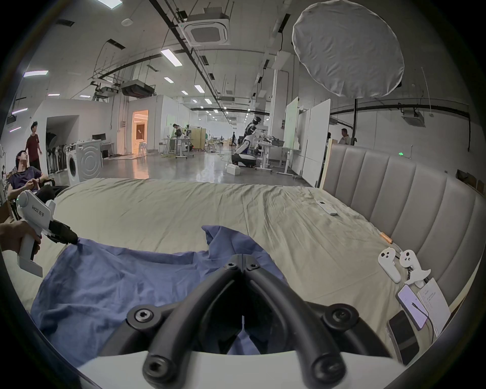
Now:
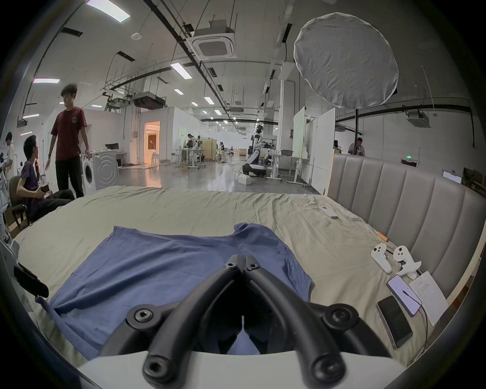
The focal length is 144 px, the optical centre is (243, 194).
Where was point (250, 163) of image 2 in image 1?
[240, 153]
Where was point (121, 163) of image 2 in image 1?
[108, 154]
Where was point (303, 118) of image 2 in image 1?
[296, 109]
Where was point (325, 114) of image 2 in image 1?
[318, 106]
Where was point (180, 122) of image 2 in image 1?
[169, 111]
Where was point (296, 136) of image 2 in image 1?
[288, 127]
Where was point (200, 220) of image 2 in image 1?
[177, 217]
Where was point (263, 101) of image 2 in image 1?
[255, 91]
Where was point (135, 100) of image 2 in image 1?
[124, 89]
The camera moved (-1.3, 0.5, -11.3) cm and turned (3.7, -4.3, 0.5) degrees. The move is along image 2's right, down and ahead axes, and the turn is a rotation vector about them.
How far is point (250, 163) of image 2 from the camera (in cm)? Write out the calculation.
In image 1: (240, 153)
Lens distortion: small
Corrected for the turn = (240, 153) rotated by (-3.7, 4.3, -0.5) degrees = (250, 163)
Parallax in x = 250 - 250 = 0 px, too small to triangulate
Depth by eye ≈ 430.3 cm
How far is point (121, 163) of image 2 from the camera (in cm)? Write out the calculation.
In image 1: (108, 154)
Lens distortion: too large to triangulate
Depth by eye ≈ 547.0 cm
